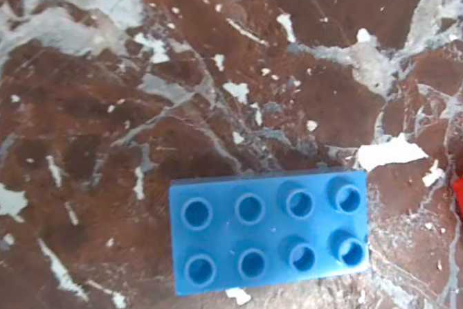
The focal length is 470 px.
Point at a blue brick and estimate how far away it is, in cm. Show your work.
Location: (258, 229)
Edge pixels: (172, 238), (368, 225)
Span in pixels = √((368 - 172)² + (238 - 225)²) = 196 px
Actual span ≈ 6.3 cm
Depth = focal length × actual span / span in pixels = 470 × 6.3 / 196 = 15.1 cm
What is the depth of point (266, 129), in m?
0.166
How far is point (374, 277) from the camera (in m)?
0.175
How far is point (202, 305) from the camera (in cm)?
16.3
